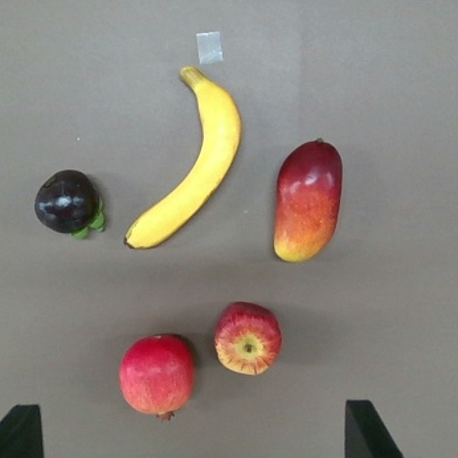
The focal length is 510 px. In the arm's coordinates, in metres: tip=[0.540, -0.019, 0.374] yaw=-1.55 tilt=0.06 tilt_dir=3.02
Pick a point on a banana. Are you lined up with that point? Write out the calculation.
Banana: pixel (201, 162)
Going straight down, the gripper lands at: (222, 224)
Gap right in the image ≈ -0.019 m
Gap up in the image ≈ 0.067 m
Image right, in the arm's axes = (cos(yaw), sin(yaw)) = (cos(-1.55), sin(-1.55)) = (0.021, -1.000)
Image up, in the arm's axes = (-sin(yaw), cos(yaw)) = (1.000, 0.021)
Move = gap right × image right + gap up × image up = -0.019 × (0.021, -1.000) + 0.067 × (1.000, 0.021) = (0.067, 0.020) m
Target = tip + move = (0.540, -0.019) + (0.067, 0.020) = (0.607, 0.001) m
Length of the move = √(0.067² + 0.020²) = 0.070 m
Lined up (within 0.02 m)? 0.070 ≥ 0.02, so no
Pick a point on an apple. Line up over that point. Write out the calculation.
Apple: pixel (248, 338)
Going straight down, the gripper lands at: (222, 224)
Gap right in the image ≈ 0.024 m
Gap up in the image ≈ -0.101 m
Image right, in the arm's axes = (cos(yaw), sin(yaw)) = (cos(-1.55), sin(-1.55)) = (0.021, -1.000)
Image up, in the arm's axes = (-sin(yaw), cos(yaw)) = (1.000, 0.021)
Move = gap right × image right + gap up × image up = 0.024 × (0.021, -1.000) + (-0.101) × (1.000, 0.021) = (-0.100, -0.026) m
Target = tip + move = (0.540, -0.019) + (-0.100, -0.026) = (0.440, -0.045) m
Length of the move = √((-0.100)² + (-0.026)²) = 0.103 m
Lined up before the move (within 0.02 m)? 0.103 ≥ 0.02, so no
